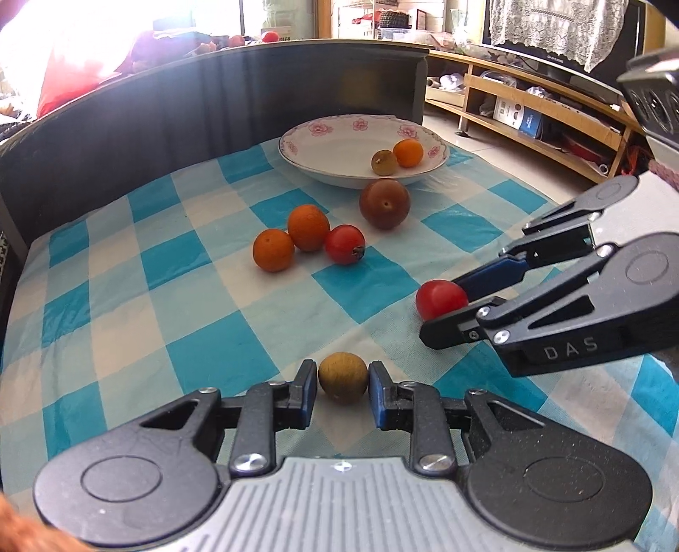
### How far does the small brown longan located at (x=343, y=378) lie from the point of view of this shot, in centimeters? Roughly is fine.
14 centimeters.

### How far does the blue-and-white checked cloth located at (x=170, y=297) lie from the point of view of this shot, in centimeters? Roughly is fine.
20 centimeters.

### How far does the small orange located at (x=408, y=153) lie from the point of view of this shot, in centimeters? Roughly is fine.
30 centimeters.

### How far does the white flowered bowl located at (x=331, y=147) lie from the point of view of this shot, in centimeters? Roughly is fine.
34 centimeters.

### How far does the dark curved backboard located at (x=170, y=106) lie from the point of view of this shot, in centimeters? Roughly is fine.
26 centimeters.

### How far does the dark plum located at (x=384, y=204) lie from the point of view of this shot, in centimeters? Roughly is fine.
23 centimeters.

